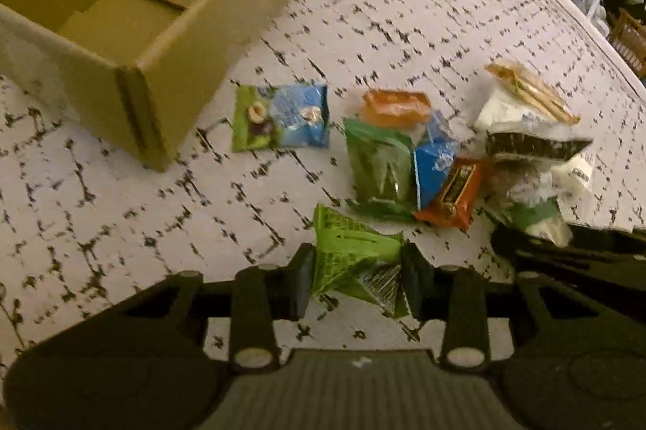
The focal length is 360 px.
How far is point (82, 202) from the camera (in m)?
0.16
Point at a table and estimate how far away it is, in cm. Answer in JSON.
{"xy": [509, 11], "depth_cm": 41.0}
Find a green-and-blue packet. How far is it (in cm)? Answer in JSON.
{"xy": [281, 123], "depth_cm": 21.3}
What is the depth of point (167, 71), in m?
0.13
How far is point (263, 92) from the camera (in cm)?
22.6
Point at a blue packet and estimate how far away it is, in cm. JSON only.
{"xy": [434, 165], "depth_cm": 21.5}
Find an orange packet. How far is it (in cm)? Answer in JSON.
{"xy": [396, 106], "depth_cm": 23.7}
